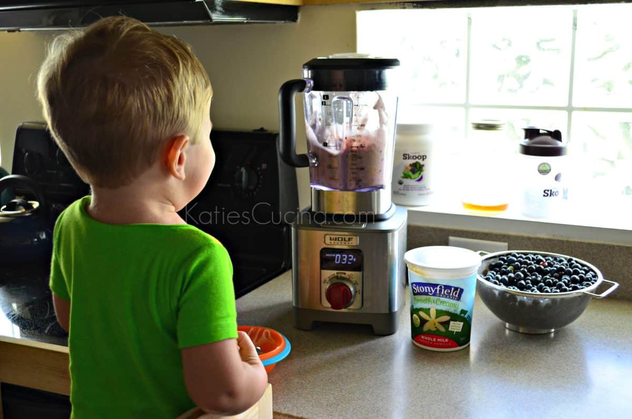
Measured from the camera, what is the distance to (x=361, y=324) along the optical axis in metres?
1.21

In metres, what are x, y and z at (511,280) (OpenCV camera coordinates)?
(0.33, 0.12, 1.15)

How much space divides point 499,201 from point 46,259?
104 cm

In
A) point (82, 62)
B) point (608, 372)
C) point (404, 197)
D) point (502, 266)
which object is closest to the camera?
point (82, 62)

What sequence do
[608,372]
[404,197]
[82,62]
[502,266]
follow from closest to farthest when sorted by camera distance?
[82,62]
[608,372]
[502,266]
[404,197]

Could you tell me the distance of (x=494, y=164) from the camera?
4.82 ft

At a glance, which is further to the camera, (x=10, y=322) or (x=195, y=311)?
(x=10, y=322)

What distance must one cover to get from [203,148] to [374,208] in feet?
1.53

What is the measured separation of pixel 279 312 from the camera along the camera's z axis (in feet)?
4.23

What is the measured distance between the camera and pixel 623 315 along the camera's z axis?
1.24 meters

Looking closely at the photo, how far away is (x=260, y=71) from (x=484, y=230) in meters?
0.63

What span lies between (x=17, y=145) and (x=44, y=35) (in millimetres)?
314

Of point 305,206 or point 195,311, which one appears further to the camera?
point 305,206

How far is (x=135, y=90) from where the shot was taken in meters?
0.71

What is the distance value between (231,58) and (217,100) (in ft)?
0.37

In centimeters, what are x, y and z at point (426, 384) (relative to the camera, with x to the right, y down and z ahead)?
(16, 26, 100)

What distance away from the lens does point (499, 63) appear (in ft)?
5.02

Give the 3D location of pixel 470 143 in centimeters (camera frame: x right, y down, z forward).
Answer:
(34, -15, 150)

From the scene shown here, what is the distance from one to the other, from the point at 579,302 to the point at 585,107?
534 mm

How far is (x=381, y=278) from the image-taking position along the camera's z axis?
1.15 metres

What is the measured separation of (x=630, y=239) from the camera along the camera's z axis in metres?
1.33

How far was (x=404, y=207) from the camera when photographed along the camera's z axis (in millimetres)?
1361

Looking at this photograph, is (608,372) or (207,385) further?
(608,372)
